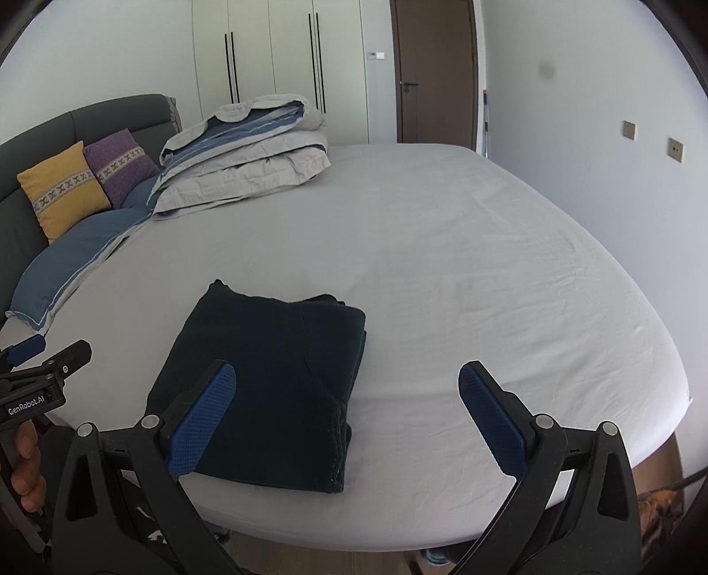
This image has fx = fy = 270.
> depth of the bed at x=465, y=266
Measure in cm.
Around 45.9 centimetres.
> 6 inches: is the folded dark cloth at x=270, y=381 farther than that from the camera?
yes
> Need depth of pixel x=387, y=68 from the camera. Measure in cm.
Around 219.7 centimetres.
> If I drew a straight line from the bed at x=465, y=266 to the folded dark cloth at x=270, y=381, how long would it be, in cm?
It's about 36.9 centimetres.
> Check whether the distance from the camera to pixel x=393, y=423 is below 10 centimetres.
no
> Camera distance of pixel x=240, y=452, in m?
Estimated at 0.227 metres.
